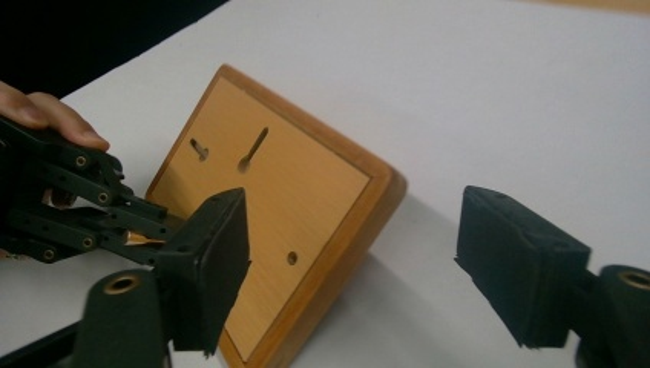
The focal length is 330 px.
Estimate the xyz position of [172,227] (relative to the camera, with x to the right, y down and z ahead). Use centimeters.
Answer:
(-8.1, 2.3, 17.6)

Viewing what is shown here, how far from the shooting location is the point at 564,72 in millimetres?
245

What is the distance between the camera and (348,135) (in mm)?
262

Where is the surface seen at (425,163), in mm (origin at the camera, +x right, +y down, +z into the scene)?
(68, -14, 225)

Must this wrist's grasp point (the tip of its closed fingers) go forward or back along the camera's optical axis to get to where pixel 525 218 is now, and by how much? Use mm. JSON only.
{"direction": "back", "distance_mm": 36}

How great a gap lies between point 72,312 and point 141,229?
0.109 metres

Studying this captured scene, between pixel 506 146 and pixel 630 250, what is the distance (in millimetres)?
86

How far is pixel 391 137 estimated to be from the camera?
0.248 m

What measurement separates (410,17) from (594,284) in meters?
0.352

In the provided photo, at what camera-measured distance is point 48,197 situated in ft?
0.644

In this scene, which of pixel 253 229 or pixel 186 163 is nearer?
pixel 253 229

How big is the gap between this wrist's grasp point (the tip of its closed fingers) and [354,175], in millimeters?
34

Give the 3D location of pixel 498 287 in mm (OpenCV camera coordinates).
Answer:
(42, 25, 79)

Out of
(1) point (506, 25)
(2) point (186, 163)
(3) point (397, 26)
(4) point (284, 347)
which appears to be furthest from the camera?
(3) point (397, 26)

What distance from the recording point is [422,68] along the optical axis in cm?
29.2

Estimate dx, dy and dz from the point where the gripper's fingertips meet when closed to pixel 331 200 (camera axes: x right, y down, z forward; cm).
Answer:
(-0.5, 0.1, 3.7)

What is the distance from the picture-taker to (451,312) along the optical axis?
0.164m

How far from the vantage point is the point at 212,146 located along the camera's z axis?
21.2cm

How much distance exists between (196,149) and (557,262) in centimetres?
20.8

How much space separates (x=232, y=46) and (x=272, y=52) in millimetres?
70

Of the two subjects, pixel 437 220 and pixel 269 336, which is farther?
pixel 437 220

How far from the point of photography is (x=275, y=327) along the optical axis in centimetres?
15.0

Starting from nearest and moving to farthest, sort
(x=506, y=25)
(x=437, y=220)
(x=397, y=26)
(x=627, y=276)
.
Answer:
(x=627, y=276), (x=437, y=220), (x=506, y=25), (x=397, y=26)

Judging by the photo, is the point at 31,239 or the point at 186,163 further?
the point at 186,163

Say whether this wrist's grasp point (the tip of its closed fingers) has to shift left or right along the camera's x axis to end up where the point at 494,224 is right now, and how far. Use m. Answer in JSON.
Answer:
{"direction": "right", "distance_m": 0.033}

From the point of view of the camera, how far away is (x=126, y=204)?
0.597ft

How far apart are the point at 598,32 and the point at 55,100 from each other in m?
0.388
